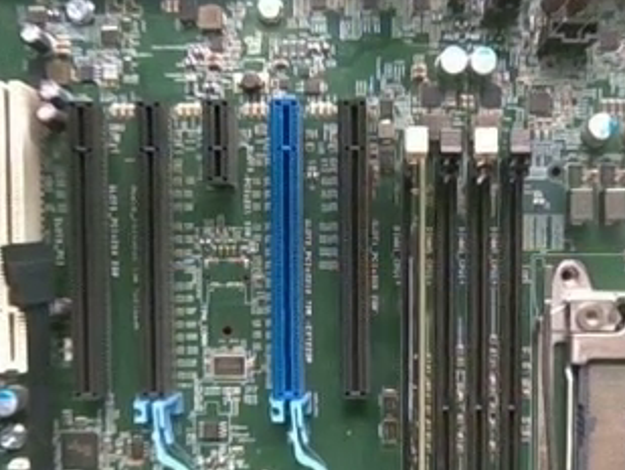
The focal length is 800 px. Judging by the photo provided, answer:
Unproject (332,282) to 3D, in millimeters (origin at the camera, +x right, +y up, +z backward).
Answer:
(7, -15, -250)

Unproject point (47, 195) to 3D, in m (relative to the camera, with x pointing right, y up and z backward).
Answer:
(-0.082, 0.012, -0.257)

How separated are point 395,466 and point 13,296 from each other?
12.5cm

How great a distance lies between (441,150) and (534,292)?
0.182 feet

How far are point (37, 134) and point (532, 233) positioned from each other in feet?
0.510

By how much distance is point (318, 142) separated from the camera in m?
0.252

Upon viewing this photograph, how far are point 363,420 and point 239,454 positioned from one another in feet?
0.133

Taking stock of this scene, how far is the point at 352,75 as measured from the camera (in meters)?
0.252

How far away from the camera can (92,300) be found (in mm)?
248

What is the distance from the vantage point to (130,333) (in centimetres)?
25.4

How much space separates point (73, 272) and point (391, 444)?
111mm

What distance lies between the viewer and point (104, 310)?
25.1 cm

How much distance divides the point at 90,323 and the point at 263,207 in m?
0.063

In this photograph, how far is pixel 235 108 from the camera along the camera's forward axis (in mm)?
252

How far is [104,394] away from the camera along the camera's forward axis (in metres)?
0.246

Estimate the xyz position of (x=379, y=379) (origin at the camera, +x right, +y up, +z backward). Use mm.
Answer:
(21, -46, -248)

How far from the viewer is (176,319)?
25.3 cm

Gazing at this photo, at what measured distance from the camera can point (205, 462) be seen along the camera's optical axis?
0.820 ft
